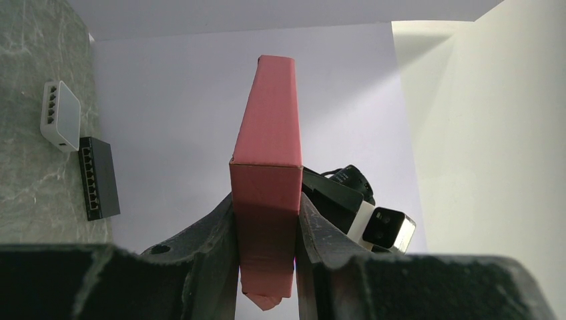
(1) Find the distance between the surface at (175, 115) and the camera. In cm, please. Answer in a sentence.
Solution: The surface at (175, 115) sits 76.3 centimetres from the camera.
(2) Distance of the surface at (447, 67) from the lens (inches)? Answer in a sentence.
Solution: The depth of the surface at (447, 67) is 41.0 inches.
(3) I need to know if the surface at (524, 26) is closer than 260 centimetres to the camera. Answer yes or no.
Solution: Yes
